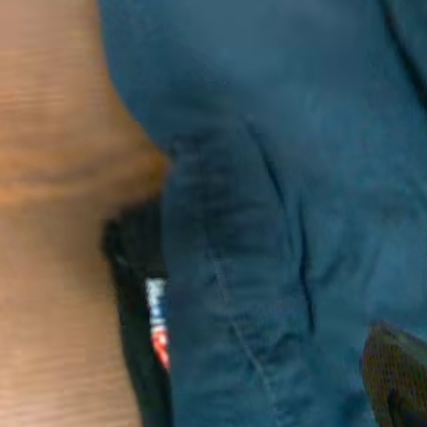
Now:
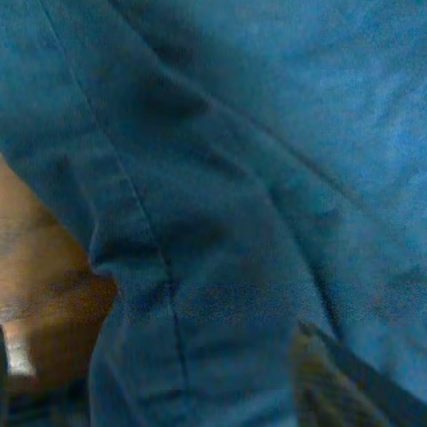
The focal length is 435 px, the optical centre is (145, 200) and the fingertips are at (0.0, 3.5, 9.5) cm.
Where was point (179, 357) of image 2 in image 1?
[200, 213]
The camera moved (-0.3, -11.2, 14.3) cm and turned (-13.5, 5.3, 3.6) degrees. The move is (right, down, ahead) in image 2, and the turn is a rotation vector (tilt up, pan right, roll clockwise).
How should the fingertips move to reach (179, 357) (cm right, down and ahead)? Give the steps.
Match in image 1: (200, 213)
Lens distortion: small
Without the rotation = (200, 213) rotated by (13.5, -5.3, -3.6) degrees = (158, 107)
Disparity in y = 107 - 357 = -250 px
Pixels from centre = 107 - 200 = -93 px
Depth = (focal length * move down - pixels from centre * move ahead) / disparity = (435 * (-11.2) - (-93) * 14.3) / (-250) = (-4872 - (-1329.9)) / (-250) = -3542.1 / (-250) = 14.2 cm
Right of the camera = (x - centre x) * depth / focal length = (179 - 145) * 14.2 / 435 = 1.1 cm
Down from the camera = (y - centre y) * depth / focal length = (357 - 200) * 14.2 / 435 = 5.1 cm
From the fingertips = (right, down, depth) - fingertips = (1.1, 5.1, 14.2) - (0.0, 3.5, 9.5) = (1.1, 1.6, 4.7) cm
If I closed now, would that point be between the fingertips? no
